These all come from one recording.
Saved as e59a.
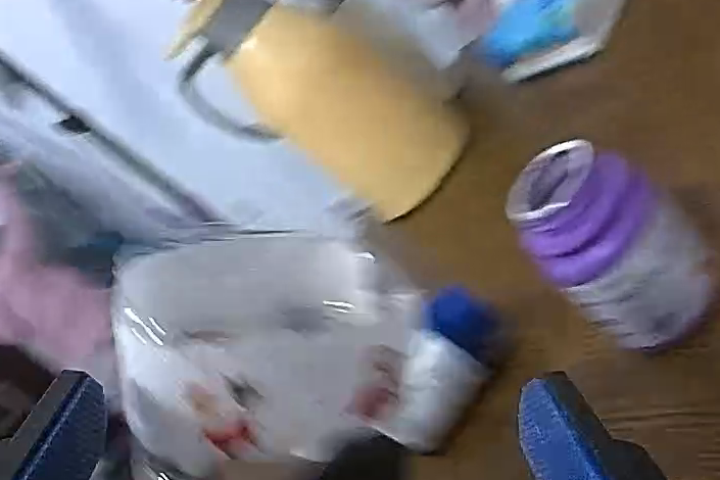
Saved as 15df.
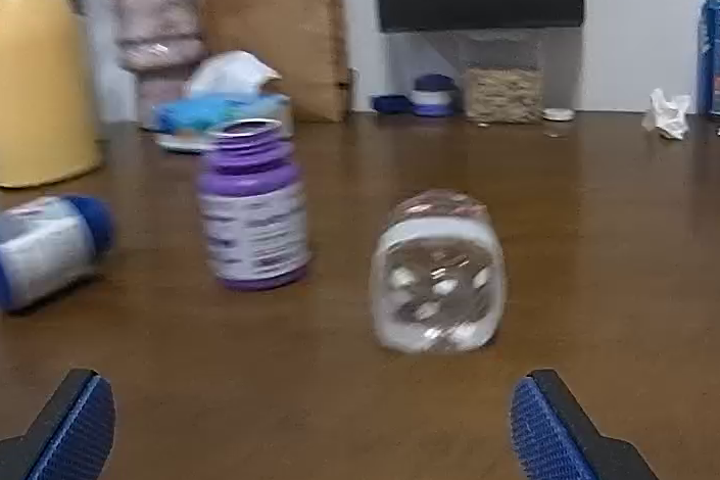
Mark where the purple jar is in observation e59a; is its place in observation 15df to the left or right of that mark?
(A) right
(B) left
B
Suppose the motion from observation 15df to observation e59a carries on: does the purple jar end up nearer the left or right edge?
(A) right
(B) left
A
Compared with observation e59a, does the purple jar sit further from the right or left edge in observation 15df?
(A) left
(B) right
B
